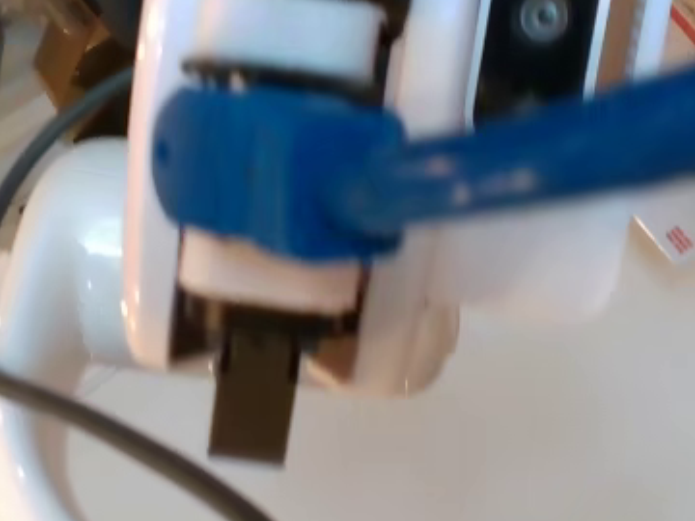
Tell me the distance from the viewpoint to the point at (576, 410). (Unit: m) No need to be exact. Leave out the unit.
1.4

Tell me the distance from the viewpoint to the point at (674, 431). (Unit: m) No need to be exact. Leave out the unit.
1.3

Tell me the distance from the viewpoint to the point at (611, 408). (Unit: m) No need to be exact. Leave out the unit.
1.4

